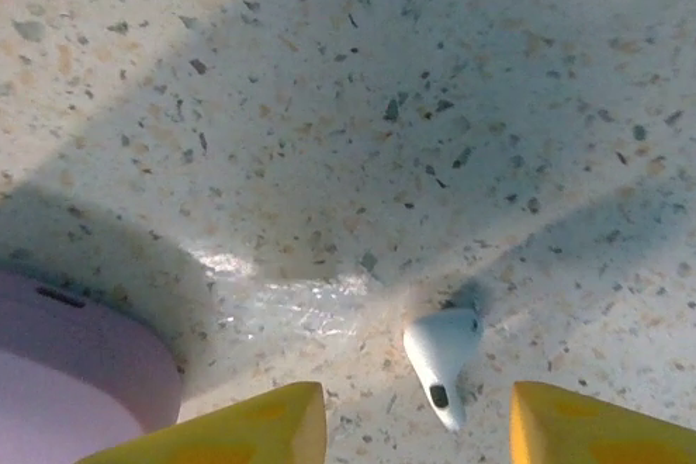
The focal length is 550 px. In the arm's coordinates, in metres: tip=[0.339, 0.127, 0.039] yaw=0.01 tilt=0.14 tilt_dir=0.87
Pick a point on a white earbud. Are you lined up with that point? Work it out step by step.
White earbud: pixel (439, 359)
Where the gripper would land: (408, 345)
Offset right in the image ~ 0.006 m
Offset up in the image ~ -0.001 m
Image right, in the arm's axes = (cos(yaw), sin(yaw)) = (cos(0.01), sin(0.01)) = (1.000, 0.010)
Image up, in the arm's axes = (-sin(yaw), cos(yaw)) = (-0.010, 1.000)
Move = offset right * image right + offset up * image up = 0.006 * (1.000, 0.010) + (-0.001) * (-0.010, 1.000) = (0.006, -0.001) m
Goal = tip + move = (0.339, 0.127) + (0.006, -0.001) = (0.345, 0.126) m
Distance to move = sqrt(0.006**2 + (-0.001)**2) = 0.006 m
Lined up (within 0.02 m)? 0.006 < 0.02, so yes
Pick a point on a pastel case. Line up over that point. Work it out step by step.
Pastel case: pixel (42, 384)
Where the gripper would land: (408, 345)
Offset right in the image ~ -0.060 m
Offset up in the image ~ 0.009 m (measured parallel to the ground, though from here the point appears below the landing spot)
Image right, in the arm's axes = (cos(yaw), sin(yaw)) = (cos(0.01), sin(0.01)) = (1.000, 0.010)
Image up, in the arm's axes = (-sin(yaw), cos(yaw)) = (-0.010, 1.000)
Move = offset right * image right + offset up * image up = -0.060 * (1.000, 0.010) + 0.009 * (-0.010, 1.000) = (-0.060, 0.008) m
Goal = tip + move = (0.339, 0.127) + (-0.060, 0.008) = (0.279, 0.135) m
Distance to move = sqrt((-0.060)**2 + 0.008**2) = 0.061 m
Lined up before the move (within 0.02 m)? 0.061 >= 0.02, so no
